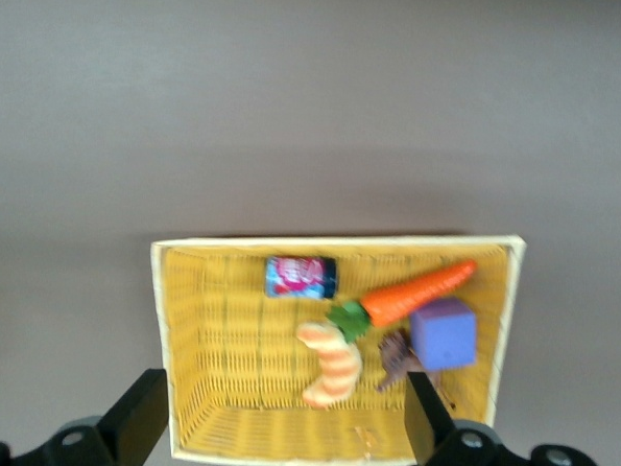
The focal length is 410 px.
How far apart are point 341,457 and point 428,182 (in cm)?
35.4

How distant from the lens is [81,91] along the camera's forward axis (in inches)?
17.30

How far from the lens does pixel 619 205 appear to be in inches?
18.87

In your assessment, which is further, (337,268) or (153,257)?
(337,268)

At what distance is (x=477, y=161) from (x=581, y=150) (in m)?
0.124

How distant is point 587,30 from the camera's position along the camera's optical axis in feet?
1.414

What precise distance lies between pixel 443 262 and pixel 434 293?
4.3cm

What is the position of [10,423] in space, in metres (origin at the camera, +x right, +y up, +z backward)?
(-0.399, -0.254, -0.540)

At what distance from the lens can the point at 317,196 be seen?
1.544 ft

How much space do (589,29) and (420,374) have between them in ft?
1.565

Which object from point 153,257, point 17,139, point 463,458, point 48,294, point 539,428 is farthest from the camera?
point 539,428

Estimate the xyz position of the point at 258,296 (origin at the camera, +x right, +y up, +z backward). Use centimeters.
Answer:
(-6.4, -7.8, -49.9)

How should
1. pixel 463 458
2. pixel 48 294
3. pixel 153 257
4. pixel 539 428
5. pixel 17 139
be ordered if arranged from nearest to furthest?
pixel 463 458, pixel 153 257, pixel 17 139, pixel 48 294, pixel 539 428

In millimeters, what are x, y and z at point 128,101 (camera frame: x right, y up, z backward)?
(-199, 143, -443)

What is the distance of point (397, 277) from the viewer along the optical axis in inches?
19.44

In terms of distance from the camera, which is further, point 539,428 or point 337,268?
point 539,428

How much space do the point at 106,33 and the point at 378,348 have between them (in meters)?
0.476

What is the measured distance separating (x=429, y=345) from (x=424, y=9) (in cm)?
36.5

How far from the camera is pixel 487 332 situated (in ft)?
1.531

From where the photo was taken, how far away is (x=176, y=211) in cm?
47.3

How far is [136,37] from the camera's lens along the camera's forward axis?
42.7 cm

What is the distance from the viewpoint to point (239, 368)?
1.724ft

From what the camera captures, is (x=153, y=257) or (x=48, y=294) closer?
(x=153, y=257)
